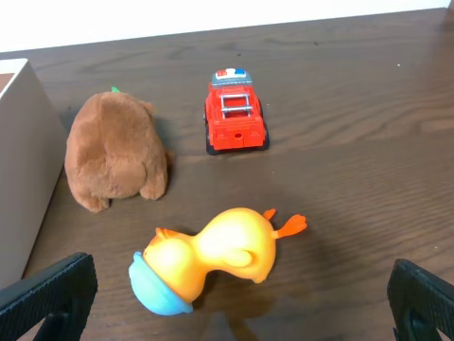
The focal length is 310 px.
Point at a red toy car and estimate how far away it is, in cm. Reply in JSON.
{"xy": [236, 128], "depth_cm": 28.9}
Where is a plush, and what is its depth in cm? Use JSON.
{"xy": [119, 159], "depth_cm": 25.0}
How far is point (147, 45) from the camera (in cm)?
52.5
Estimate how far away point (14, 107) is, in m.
0.254
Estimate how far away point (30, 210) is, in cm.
26.1
